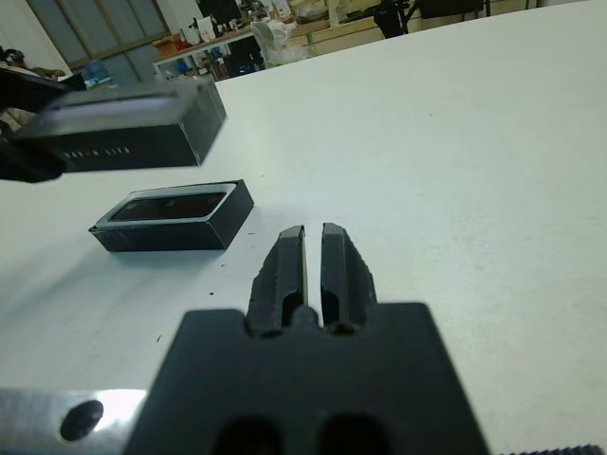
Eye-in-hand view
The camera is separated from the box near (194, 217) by 17.2cm.
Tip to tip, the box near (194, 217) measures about 11.2cm.
